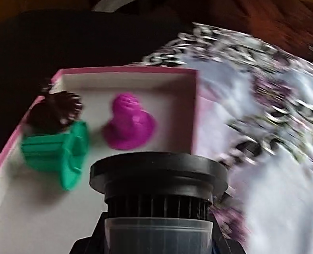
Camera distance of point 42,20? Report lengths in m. 0.567 metres.
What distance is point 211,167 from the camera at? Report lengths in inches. 3.2 inches.
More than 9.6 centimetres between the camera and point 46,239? Yes.
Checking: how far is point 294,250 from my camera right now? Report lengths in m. 0.160 metres.
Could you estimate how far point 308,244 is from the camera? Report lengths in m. 0.162 metres.
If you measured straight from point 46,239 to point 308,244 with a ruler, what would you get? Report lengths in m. 0.228 metres.
